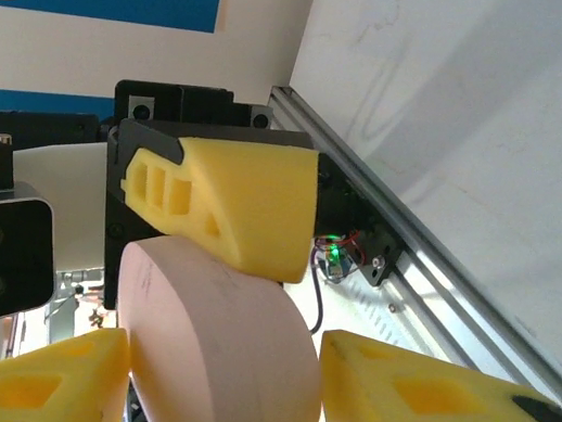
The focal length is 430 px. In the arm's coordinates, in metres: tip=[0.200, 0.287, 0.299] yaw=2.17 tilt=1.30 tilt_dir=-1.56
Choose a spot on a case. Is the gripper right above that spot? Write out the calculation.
Case: pixel (221, 357)
Going straight down, the gripper lands at: (225, 346)
Gap right in the picture ≈ 0.023 m
Gap up in the picture ≈ 0.005 m, ignoring height (the point only appears below the landing spot because of the viewpoint)
Picture right, in the arm's axes = (cos(yaw), sin(yaw)) = (cos(2.17), sin(2.17)) = (-0.564, 0.826)
Picture up, in the arm's axes = (-sin(yaw), cos(yaw)) = (-0.826, -0.564)
Move = gap right × picture right + gap up × picture up = 0.023 × (-0.564, 0.826) + 0.005 × (-0.826, -0.564) = (-0.017, 0.016) m
Goal = tip + move = (0.200, 0.287) + (-0.017, 0.016) = (0.183, 0.303) m
Length of the move = √((-0.017)² + 0.016²) = 0.023 m
Lined up (within 0.02 m)? 0.023 ≥ 0.02, so no
